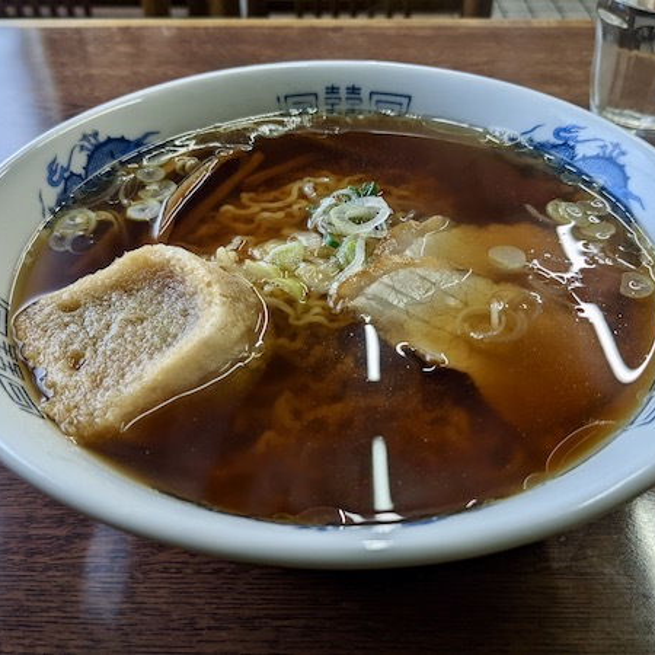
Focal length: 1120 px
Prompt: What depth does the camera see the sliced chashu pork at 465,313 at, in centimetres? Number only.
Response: 30.3

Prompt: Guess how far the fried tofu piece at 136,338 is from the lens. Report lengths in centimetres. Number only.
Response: 28.2

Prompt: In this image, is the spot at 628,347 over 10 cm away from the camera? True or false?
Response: True.

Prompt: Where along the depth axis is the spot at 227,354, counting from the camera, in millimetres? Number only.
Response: 284

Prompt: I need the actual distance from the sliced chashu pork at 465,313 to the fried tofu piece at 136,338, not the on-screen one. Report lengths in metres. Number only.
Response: 0.088

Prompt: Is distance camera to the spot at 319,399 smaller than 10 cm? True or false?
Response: False.

